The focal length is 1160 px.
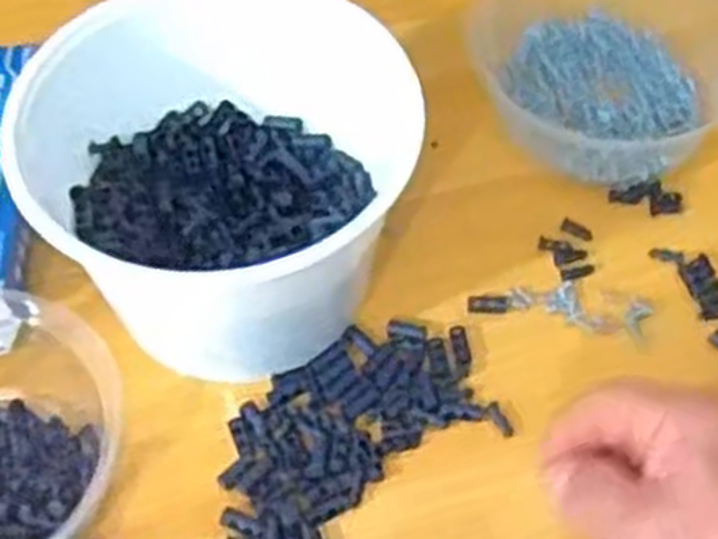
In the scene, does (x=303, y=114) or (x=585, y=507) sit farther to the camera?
(x=303, y=114)

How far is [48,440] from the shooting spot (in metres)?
0.510

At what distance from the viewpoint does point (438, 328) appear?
0.543 meters

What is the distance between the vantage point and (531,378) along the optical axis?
528mm

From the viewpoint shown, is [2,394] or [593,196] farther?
[593,196]

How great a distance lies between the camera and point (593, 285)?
554 millimetres

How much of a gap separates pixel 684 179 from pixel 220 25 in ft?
0.807

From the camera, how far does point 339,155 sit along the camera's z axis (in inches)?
21.93

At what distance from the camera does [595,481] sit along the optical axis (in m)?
0.412

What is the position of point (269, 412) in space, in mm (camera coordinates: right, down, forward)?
(-40, 64, 520)

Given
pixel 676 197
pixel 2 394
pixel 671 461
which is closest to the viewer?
pixel 671 461

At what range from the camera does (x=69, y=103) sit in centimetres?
51.9

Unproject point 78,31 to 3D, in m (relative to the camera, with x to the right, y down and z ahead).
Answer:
(-0.120, -0.103, 0.509)

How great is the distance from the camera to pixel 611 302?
1.797 feet

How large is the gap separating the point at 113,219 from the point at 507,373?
19.1 centimetres

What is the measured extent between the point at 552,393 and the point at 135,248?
7.74 inches

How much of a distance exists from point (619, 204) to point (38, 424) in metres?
0.298

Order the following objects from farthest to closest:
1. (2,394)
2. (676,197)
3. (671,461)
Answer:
1. (676,197)
2. (2,394)
3. (671,461)

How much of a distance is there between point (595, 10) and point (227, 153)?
22.3 cm

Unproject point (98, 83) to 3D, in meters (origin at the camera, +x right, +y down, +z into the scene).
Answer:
(-0.116, -0.083, 0.528)

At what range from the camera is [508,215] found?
1.904 feet

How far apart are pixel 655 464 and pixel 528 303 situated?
16.8 centimetres
